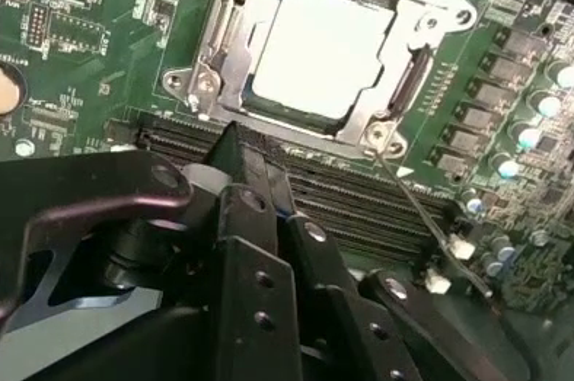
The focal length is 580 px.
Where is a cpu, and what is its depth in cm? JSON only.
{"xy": [324, 53], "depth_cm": 21.2}
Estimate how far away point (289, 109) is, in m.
0.230
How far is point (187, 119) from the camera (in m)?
0.237
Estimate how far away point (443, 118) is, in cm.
23.3
